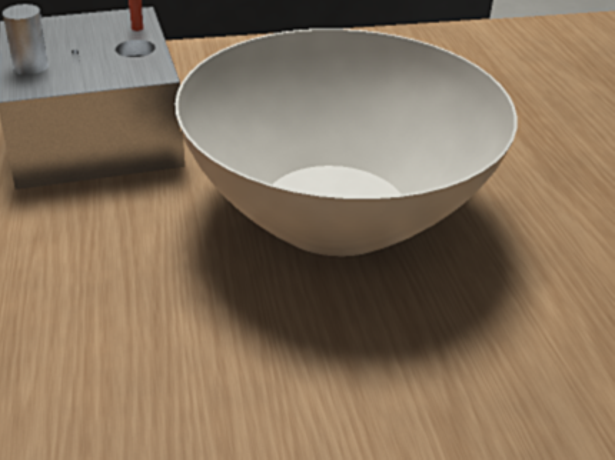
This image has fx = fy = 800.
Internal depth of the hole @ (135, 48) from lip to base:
13 mm
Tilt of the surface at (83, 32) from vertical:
90°
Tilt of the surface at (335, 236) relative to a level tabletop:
57°
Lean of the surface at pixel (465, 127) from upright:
30°
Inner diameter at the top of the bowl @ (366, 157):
203 mm
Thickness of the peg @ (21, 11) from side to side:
24 mm
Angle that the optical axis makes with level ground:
39°
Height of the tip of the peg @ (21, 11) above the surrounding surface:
42 mm
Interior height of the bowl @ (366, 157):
83 mm
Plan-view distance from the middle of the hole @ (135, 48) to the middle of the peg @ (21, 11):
76 mm
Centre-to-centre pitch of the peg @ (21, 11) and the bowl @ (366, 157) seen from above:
225 mm
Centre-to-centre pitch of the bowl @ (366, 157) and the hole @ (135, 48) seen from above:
177 mm
